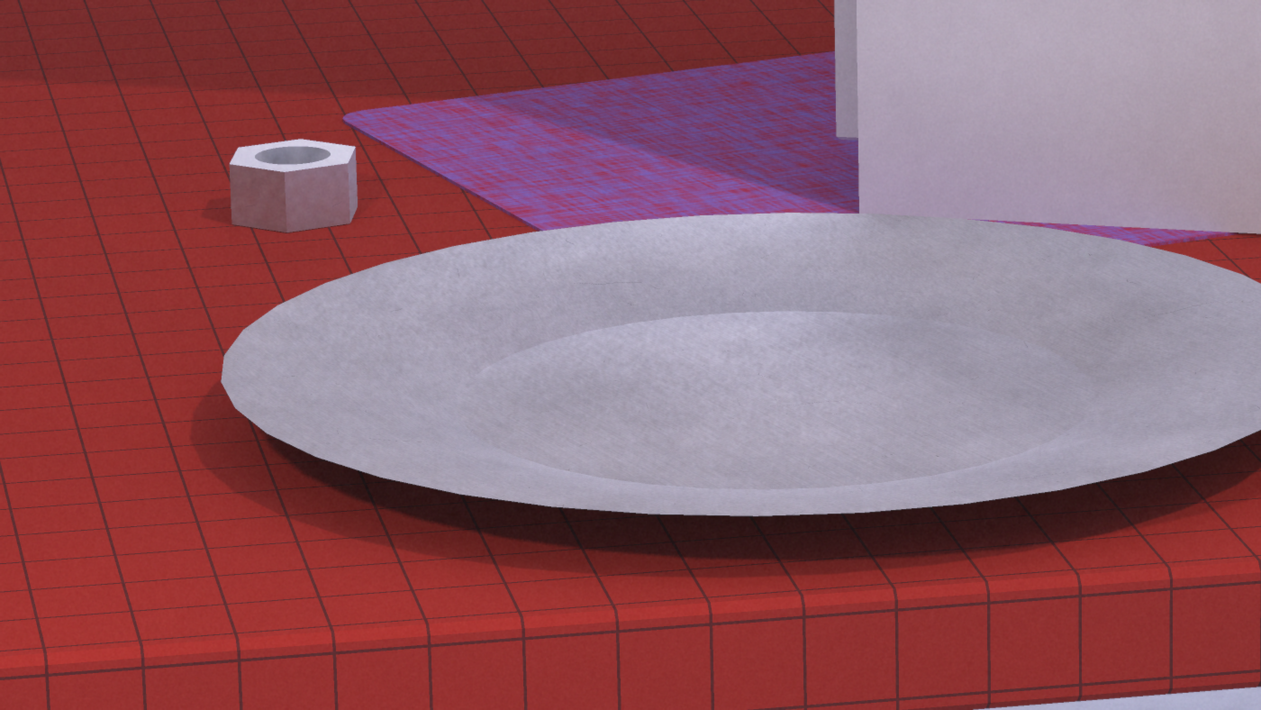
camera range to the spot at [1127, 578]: 1.29 meters.
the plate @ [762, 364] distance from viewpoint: 1.43 meters.
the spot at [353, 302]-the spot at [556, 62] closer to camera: The spot at [353, 302].
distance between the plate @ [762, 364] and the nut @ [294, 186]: 0.20 meters.
